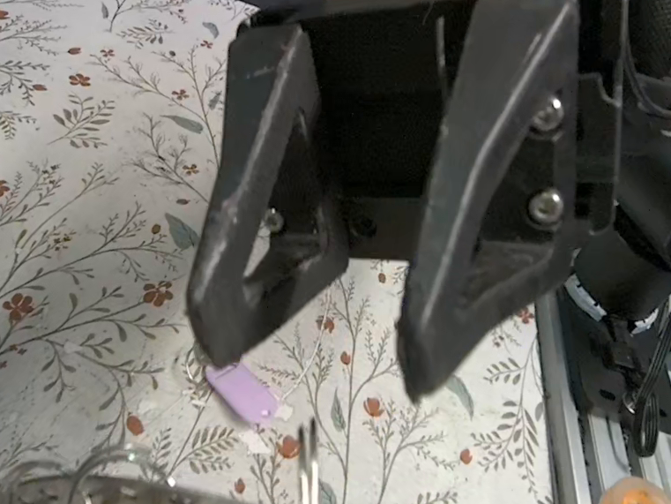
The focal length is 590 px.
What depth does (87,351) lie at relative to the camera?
320 mm

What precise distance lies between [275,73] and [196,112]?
355 mm

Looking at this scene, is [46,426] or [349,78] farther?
[46,426]

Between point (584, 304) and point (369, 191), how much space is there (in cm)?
31.9

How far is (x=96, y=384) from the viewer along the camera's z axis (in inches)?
12.22

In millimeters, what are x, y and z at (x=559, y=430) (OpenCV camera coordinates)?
(138, 102, 384)

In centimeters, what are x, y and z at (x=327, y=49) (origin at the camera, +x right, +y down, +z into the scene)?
(-0.2, -5.0, 15.4)

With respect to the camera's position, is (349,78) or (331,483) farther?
(331,483)

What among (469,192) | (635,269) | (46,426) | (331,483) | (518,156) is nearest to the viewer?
(469,192)

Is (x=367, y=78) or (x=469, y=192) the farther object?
(x=367, y=78)

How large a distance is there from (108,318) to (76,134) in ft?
0.505

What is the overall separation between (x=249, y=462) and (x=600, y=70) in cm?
24.1

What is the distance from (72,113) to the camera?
43.4 cm

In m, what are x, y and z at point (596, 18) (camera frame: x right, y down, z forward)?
(0.063, -0.053, 0.144)

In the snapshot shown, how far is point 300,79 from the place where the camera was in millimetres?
149

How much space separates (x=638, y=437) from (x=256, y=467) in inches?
9.34

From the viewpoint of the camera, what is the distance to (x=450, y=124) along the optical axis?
0.376 feet

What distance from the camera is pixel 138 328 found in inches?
13.30

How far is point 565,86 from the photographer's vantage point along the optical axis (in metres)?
0.133

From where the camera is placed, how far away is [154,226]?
387 millimetres

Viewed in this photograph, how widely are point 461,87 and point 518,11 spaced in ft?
0.078

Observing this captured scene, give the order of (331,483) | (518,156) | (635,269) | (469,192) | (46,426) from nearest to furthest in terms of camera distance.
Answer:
(469,192) < (518,156) < (46,426) < (331,483) < (635,269)

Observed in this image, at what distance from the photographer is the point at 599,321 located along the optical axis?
43.0cm
